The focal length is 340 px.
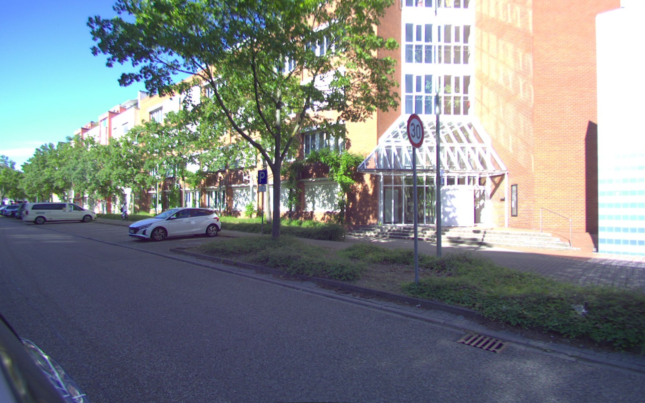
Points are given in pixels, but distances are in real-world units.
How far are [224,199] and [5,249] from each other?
2066 cm

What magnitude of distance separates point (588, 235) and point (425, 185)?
8057mm

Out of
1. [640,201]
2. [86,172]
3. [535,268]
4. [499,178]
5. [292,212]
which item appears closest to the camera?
[535,268]

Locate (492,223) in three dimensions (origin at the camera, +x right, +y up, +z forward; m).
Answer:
(10.47, -1.33, 20.00)

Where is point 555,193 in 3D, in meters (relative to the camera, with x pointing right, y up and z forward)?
(11.67, 0.31, 16.44)

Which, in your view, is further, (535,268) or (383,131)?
(383,131)

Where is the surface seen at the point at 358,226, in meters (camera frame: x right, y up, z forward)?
(2.40, -1.47, 19.76)

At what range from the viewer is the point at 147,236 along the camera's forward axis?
46.7 feet

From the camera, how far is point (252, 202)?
26780 millimetres

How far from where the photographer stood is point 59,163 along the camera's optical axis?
148ft

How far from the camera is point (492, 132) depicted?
19982 mm

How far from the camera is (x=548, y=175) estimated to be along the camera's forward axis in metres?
16.4

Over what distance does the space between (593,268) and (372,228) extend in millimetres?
11802

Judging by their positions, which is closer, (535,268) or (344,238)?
(535,268)

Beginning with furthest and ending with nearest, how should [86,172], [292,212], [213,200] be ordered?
1. [86,172]
2. [213,200]
3. [292,212]

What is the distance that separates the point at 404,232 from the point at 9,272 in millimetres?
15288

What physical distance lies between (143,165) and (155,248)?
24.6 metres

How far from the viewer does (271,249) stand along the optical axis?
8717mm

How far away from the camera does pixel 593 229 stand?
16547 mm

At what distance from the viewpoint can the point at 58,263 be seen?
881 cm

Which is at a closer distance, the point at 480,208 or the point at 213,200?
the point at 480,208

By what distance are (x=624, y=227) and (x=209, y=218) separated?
16.6 metres

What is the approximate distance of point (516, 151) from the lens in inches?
698
